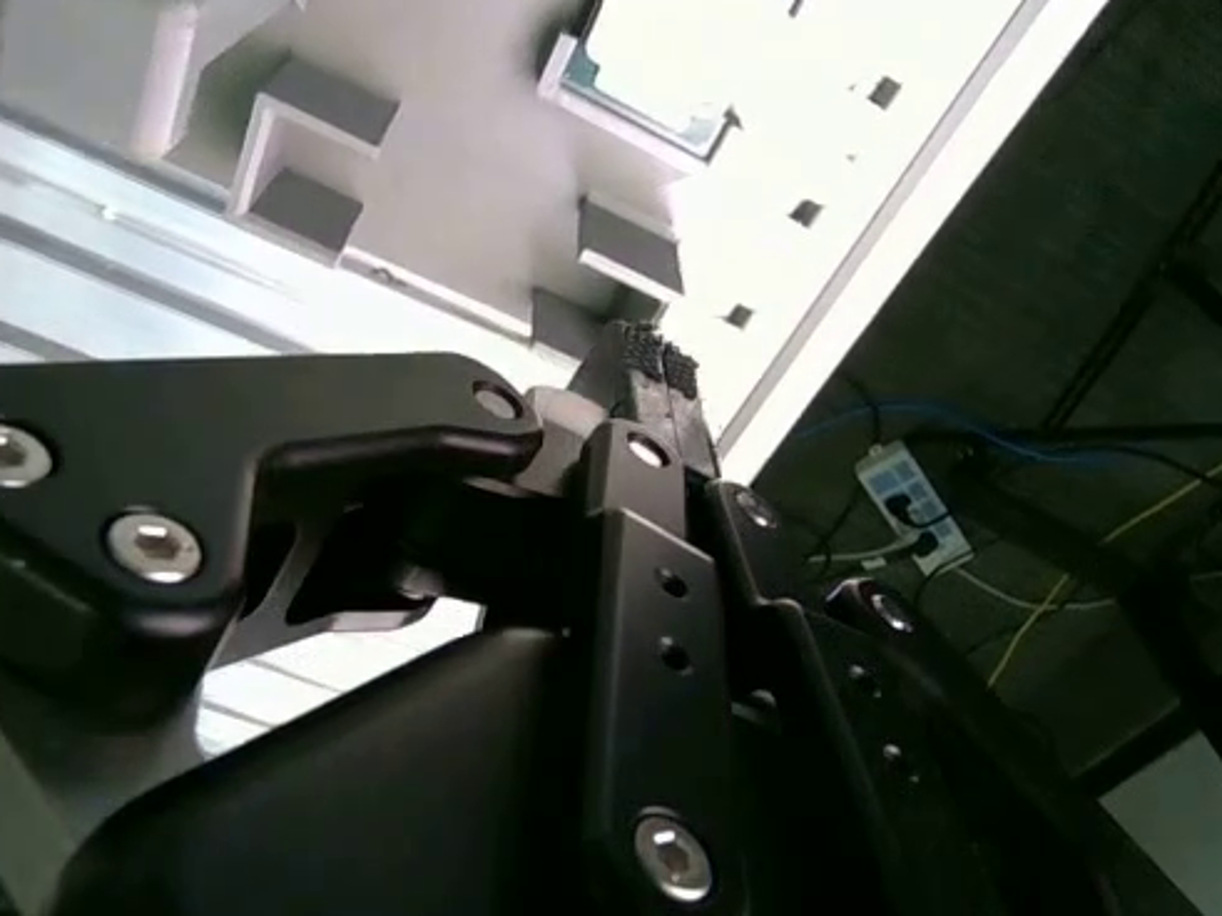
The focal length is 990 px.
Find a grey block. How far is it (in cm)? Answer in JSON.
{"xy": [327, 103], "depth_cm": 26.5}
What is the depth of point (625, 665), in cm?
8.6
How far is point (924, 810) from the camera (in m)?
0.09
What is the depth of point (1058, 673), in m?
1.56
